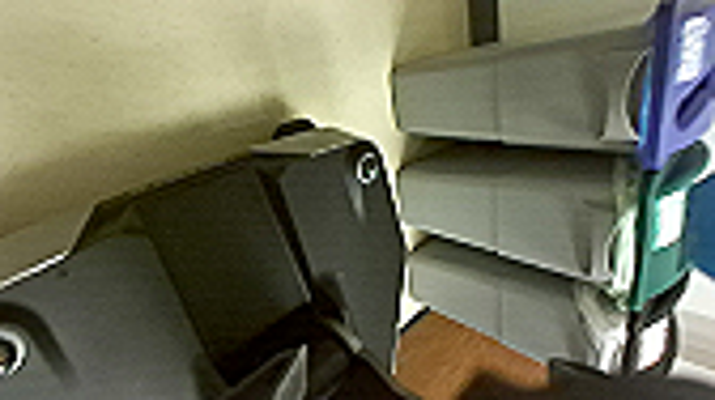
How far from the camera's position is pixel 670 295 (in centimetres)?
90.9

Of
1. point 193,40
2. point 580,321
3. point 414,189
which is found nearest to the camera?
point 193,40

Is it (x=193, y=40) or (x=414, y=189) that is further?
(x=414, y=189)

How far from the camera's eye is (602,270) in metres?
0.819

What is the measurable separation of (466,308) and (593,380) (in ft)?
3.708

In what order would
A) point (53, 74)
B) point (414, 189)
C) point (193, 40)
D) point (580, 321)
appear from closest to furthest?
1. point (53, 74)
2. point (193, 40)
3. point (580, 321)
4. point (414, 189)

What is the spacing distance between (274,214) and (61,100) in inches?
15.21

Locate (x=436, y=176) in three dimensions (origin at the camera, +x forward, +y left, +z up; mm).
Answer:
(1105, -225, 68)

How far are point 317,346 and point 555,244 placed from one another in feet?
2.019

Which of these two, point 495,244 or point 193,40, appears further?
point 495,244

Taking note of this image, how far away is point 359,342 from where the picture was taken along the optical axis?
22.90 inches

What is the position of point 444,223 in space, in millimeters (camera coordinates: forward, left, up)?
(1123, -254, -68)

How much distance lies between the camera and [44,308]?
1.316 ft

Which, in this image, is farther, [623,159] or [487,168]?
[487,168]

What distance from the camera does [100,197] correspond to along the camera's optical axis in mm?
656

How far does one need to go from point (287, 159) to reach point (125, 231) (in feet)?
0.822

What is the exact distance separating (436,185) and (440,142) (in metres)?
0.272

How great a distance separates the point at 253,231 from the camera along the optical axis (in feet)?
1.956

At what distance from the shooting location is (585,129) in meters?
0.775

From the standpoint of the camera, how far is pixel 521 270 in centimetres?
105.6

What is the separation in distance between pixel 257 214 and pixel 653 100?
0.685 meters

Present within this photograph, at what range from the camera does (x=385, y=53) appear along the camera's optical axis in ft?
3.636

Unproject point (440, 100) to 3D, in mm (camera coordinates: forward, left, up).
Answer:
(1027, -221, 267)
